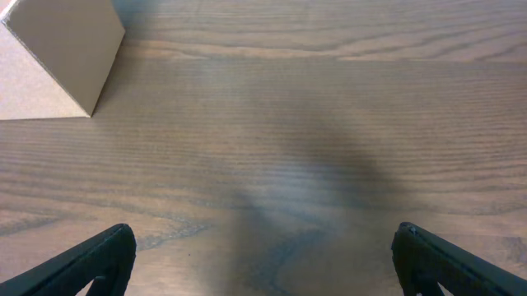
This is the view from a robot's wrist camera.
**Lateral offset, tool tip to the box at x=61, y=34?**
6.4 in to the left.

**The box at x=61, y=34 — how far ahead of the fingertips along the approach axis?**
6.2 in.

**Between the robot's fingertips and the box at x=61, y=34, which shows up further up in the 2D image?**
The box at x=61, y=34.

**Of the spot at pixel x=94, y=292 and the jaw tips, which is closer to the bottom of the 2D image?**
The spot at pixel x=94, y=292.

